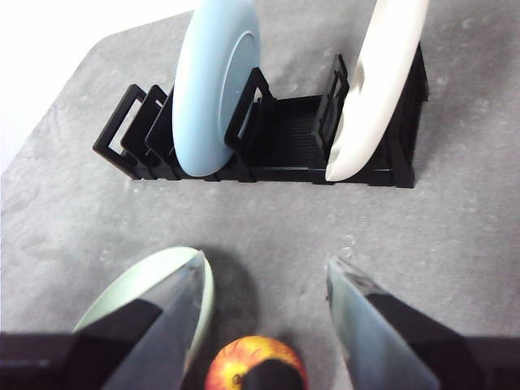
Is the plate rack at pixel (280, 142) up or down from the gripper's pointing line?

To aim directly at the plate rack at pixel (280, 142), the end effector must shift, in its own frame, down.

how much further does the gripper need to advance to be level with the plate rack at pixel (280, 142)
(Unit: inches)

Close to 12.7 in.

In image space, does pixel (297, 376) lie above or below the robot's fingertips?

In the 2D image, pixel (297, 376) is below the robot's fingertips.

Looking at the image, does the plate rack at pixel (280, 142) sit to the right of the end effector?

yes

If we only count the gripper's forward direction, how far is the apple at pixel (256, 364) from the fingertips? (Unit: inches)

Roughly 3.3 in ahead of the tips.

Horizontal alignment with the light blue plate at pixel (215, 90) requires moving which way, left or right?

My answer: left.

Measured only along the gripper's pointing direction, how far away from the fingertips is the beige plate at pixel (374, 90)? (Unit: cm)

That'd be 12.3 cm.

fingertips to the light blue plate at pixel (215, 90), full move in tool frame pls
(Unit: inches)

Go 1.7 in to the left, 1.6 in up and 8.6 in forward.

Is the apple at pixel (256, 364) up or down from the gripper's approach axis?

In the gripper's own frame, pointing straight at the apple at pixel (256, 364) requires the gripper to move down.

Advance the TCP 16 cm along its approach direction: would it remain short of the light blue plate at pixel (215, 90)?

yes

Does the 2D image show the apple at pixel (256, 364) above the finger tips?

No.

